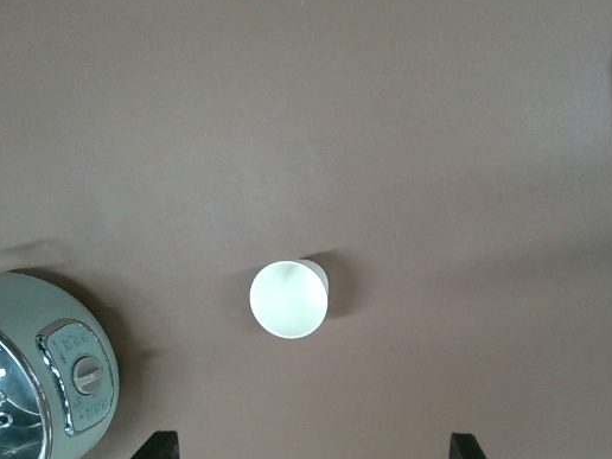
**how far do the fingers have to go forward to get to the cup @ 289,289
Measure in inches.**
11.3

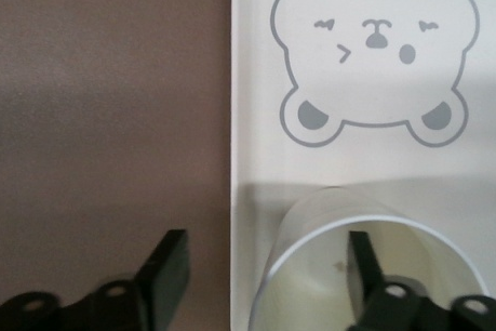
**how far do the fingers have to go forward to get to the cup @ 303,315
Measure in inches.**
1.1

